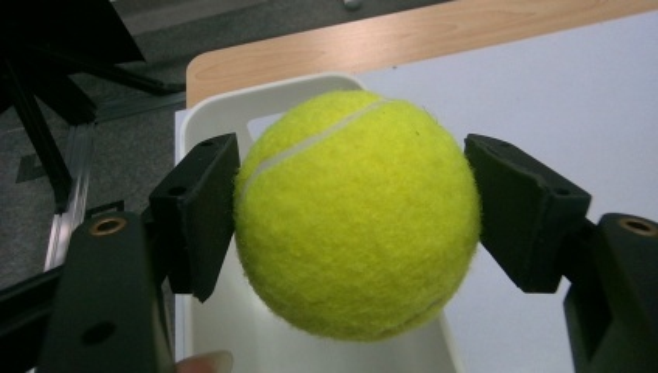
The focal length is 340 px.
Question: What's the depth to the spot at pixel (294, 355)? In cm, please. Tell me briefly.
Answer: 20.0cm from the camera.

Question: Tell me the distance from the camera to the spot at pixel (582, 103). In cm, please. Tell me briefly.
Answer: About 27.6cm.

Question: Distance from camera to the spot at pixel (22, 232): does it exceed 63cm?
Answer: Yes

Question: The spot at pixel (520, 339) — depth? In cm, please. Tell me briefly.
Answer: Estimated at 19.9cm.

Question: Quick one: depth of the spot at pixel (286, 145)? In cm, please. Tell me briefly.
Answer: It's about 8.5cm away.

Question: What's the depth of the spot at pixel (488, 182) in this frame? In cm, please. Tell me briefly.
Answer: Its depth is about 9.6cm.

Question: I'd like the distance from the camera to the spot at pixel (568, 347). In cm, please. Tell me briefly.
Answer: The depth is 19.5cm.

